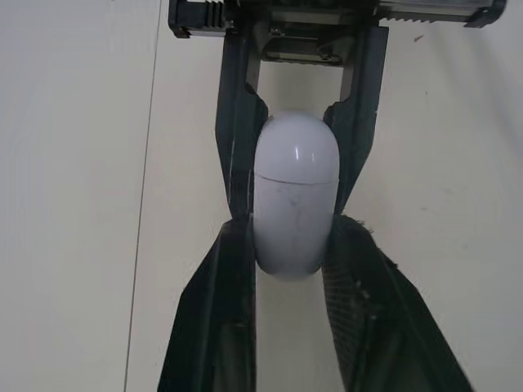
gripper opening for the lid: 20 mm
the earbud case to the lid dist: 12 mm
